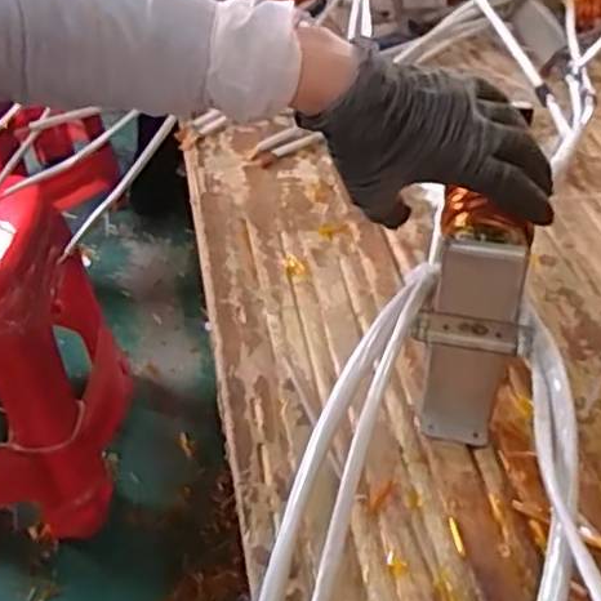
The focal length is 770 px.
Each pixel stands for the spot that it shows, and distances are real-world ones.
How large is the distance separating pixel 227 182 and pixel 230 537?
27.61 inches

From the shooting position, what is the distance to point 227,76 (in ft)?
1.368

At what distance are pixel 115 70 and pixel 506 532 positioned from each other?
36.2cm

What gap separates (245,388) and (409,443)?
0.124 metres

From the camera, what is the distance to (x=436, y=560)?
0.478 meters

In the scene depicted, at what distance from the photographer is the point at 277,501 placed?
1.658 ft

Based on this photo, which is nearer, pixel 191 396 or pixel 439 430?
pixel 439 430

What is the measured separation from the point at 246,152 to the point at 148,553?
2.397ft

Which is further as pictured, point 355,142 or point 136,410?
point 136,410

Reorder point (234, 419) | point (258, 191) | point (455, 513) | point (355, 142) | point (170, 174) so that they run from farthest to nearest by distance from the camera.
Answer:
point (170, 174)
point (258, 191)
point (234, 419)
point (455, 513)
point (355, 142)

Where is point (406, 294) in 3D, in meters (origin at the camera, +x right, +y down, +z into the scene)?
(0.068, -0.004, 0.503)

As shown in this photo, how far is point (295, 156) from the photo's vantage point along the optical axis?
0.811 meters

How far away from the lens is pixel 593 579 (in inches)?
14.29

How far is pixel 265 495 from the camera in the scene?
50.8 centimetres

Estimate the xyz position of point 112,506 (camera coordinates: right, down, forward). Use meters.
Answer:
(-0.325, 0.356, 1.315)

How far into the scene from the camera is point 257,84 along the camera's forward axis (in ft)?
1.369

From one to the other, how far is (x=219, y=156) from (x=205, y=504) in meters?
0.716

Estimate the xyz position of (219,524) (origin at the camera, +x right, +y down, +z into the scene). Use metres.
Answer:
(-0.135, 0.372, 1.278)

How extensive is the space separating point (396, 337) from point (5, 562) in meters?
1.012

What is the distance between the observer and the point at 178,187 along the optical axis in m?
1.912

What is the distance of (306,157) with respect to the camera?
808 millimetres

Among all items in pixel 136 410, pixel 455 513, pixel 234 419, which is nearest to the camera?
pixel 455 513

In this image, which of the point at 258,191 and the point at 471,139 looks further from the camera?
the point at 258,191
